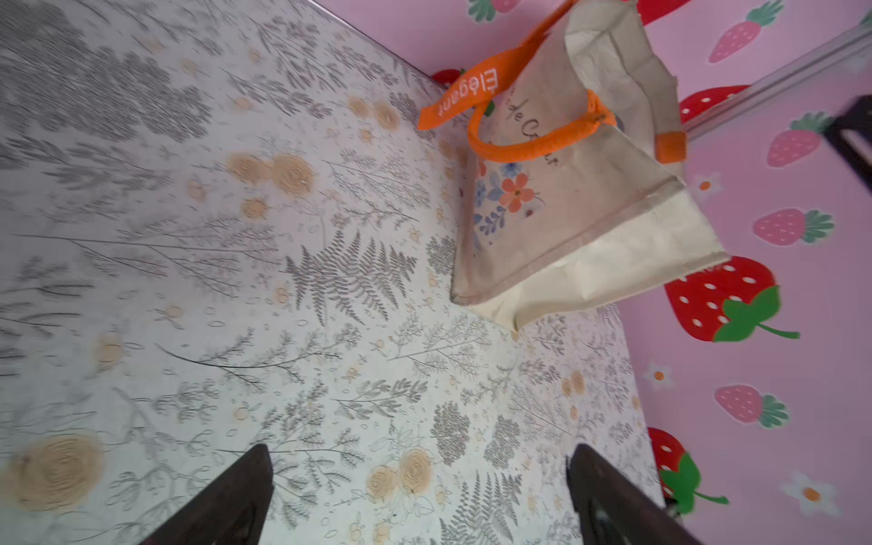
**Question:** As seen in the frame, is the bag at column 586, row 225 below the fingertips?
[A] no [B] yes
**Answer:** A

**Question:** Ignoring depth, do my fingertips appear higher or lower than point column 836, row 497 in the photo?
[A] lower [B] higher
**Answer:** B

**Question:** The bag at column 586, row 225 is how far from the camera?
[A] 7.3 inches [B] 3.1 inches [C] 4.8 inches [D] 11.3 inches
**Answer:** D

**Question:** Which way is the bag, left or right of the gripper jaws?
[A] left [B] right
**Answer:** B

